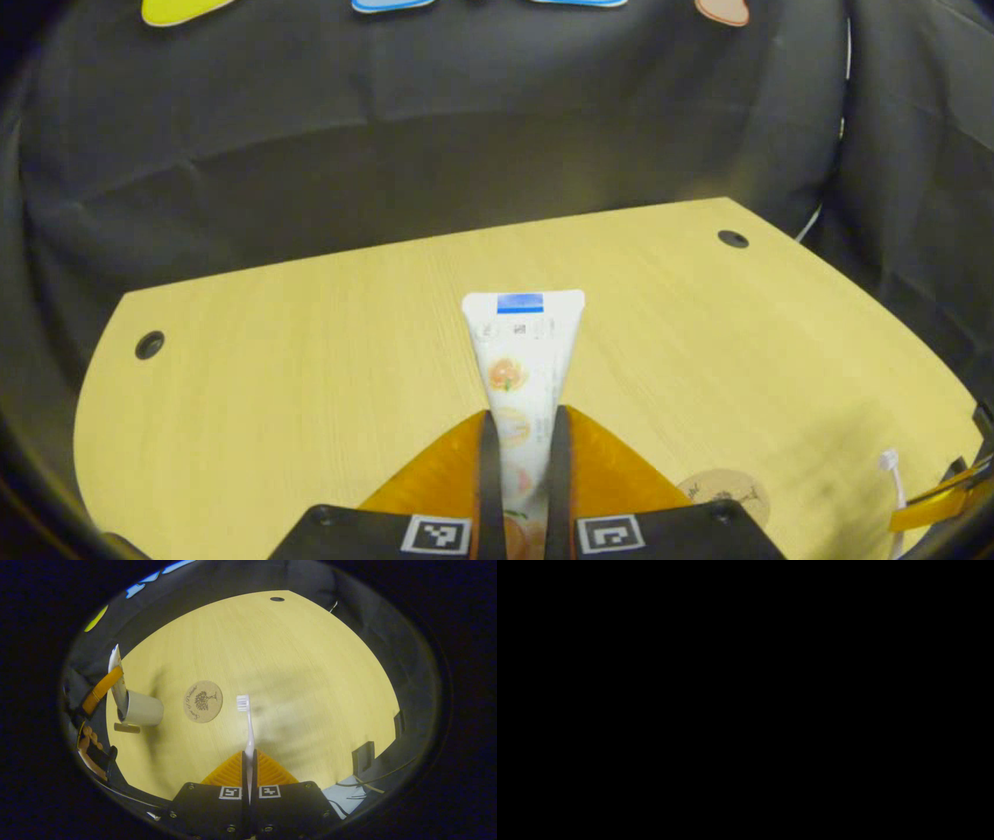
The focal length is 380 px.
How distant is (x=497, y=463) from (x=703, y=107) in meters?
0.765

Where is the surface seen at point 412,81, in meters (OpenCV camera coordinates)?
(-0.131, -0.328, 0.466)

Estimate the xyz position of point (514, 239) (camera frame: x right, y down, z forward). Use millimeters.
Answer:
(27, -74, 583)

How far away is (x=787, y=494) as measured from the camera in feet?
0.669

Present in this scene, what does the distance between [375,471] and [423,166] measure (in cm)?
48.3

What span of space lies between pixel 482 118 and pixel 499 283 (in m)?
0.295

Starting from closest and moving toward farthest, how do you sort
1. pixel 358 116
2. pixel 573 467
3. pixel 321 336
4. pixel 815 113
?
1. pixel 573 467
2. pixel 321 336
3. pixel 358 116
4. pixel 815 113

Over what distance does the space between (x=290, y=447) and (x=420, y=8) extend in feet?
2.056

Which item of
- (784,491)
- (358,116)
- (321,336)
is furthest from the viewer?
(358,116)

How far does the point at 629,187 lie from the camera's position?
67.0 cm

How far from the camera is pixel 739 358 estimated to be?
0.357m

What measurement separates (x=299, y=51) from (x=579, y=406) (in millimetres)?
625

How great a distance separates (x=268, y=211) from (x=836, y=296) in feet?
3.171

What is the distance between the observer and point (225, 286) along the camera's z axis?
1.519ft

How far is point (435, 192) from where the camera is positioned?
0.589 meters

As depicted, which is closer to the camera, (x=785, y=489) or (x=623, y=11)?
(x=785, y=489)

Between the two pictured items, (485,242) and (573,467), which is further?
(485,242)

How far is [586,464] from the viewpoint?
10.3 centimetres

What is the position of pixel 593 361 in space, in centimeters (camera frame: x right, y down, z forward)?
(9.9, 9.7, 37.0)

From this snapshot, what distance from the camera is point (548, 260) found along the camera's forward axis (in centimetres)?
52.9

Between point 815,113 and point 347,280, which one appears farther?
point 815,113

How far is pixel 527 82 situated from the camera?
503 millimetres

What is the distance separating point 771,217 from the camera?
833mm
